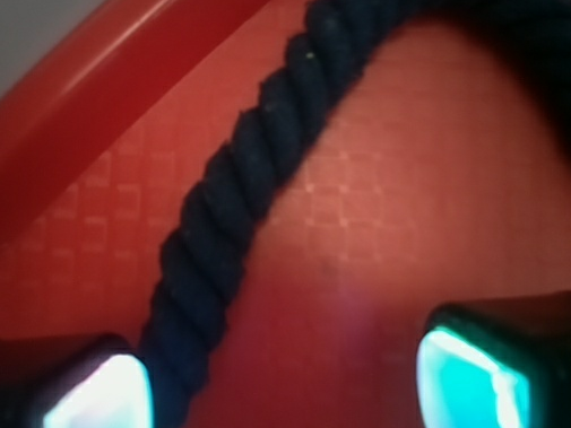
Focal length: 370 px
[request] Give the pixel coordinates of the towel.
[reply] I can't see the towel here.
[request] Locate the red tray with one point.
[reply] 421,234
